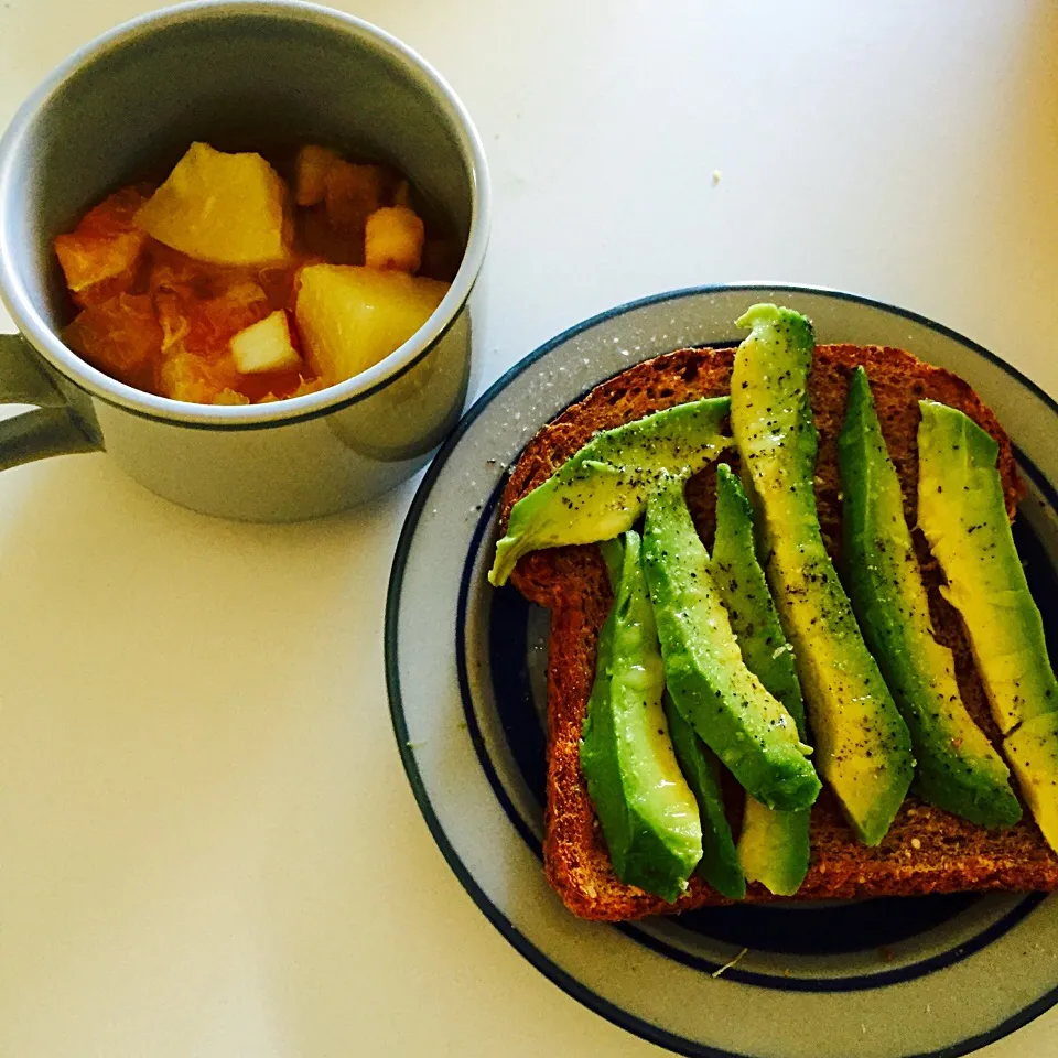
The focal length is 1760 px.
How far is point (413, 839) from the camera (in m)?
0.340
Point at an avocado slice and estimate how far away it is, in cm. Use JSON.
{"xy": [810, 573], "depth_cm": 33.4}
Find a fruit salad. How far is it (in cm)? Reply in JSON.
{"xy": [254, 276], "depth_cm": 32.7}
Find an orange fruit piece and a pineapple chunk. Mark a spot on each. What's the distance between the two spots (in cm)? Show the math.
Orange fruit piece: pixel (104, 248), depth ≈ 32.2 cm
Pineapple chunk: pixel (359, 315), depth ≈ 31.3 cm
Difference in the image plane ≈ 5.0 cm
Depth difference = 32.2 - 31.3 = 0.9 cm
Total distance = √(difference in the image plane² + depth difference²) = √(5.0² + 0.9²) = 5.1 cm
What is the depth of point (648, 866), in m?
0.313
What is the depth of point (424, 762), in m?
0.329
